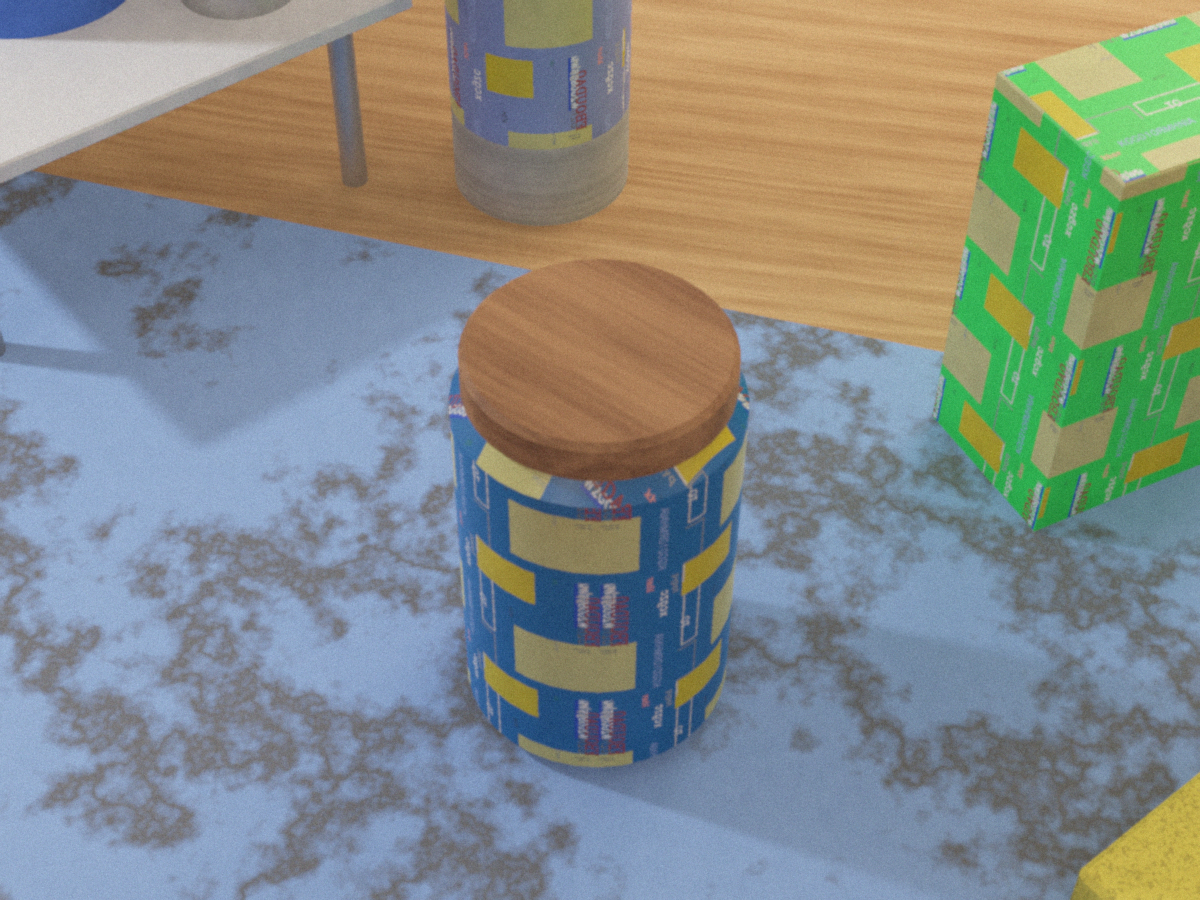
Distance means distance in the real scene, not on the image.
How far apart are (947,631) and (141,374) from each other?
1.063 ft

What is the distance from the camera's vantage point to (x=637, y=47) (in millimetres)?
888

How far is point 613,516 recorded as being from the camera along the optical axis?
0.510 m

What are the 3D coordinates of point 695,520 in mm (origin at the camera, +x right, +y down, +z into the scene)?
(27, 20, 525)

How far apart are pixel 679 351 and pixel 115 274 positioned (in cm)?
33.6

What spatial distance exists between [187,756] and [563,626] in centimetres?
14.4

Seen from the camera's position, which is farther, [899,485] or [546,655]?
[899,485]

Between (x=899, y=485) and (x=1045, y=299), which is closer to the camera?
(x=1045, y=299)

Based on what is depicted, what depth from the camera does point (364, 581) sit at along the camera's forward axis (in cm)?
65.6

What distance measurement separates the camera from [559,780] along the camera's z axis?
0.599 metres

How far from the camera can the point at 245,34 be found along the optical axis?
28.41 inches

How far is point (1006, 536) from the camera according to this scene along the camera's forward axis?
26.49 inches

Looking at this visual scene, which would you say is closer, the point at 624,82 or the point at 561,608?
the point at 561,608

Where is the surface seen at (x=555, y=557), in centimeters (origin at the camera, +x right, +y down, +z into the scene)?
(-1.3, 3.0, 52.5)

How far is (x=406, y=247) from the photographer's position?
784 millimetres

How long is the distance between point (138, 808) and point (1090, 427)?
34.2cm

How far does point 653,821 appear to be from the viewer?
588 mm
